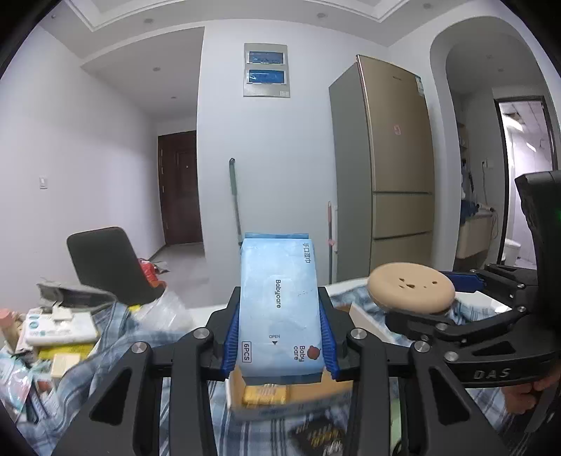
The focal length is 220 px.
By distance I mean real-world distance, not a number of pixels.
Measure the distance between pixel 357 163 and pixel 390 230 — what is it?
0.430m

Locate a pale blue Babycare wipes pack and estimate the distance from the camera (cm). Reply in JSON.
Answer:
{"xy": [278, 302], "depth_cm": 9.8}

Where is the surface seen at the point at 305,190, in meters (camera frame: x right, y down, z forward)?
(0.172, -0.318, 1.464)

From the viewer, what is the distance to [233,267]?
1471mm

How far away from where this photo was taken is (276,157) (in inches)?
54.39

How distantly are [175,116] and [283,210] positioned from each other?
3.456 m

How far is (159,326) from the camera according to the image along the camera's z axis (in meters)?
0.318

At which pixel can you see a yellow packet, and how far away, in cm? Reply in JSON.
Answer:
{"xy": [266, 394], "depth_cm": 21.6}

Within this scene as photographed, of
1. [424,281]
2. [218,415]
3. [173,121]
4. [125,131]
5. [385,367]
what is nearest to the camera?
[385,367]

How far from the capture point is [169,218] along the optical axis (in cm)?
376.4

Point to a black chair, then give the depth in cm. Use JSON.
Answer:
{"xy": [105, 267], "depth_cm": 68.1}

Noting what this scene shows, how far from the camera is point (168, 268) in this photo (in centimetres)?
280.3

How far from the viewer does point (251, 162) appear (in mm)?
1358

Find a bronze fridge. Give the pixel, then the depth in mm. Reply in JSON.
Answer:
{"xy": [396, 182], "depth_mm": 1038}

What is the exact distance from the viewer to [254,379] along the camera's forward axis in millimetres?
86

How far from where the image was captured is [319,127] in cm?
138.5

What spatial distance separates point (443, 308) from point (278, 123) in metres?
1.471

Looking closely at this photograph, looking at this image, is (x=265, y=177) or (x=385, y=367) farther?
(x=265, y=177)

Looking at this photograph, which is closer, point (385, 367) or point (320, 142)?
point (385, 367)

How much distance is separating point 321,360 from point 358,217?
1.250 m

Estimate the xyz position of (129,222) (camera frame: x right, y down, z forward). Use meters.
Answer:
(-2.062, -0.193, 2.431)
